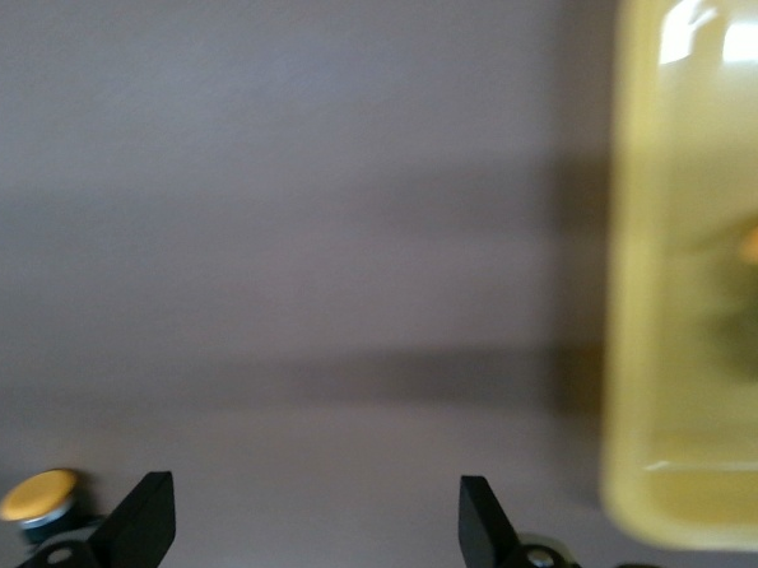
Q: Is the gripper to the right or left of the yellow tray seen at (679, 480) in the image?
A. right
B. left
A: B
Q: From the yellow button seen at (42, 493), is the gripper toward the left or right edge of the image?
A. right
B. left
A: A
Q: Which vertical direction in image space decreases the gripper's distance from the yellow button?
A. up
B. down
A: B
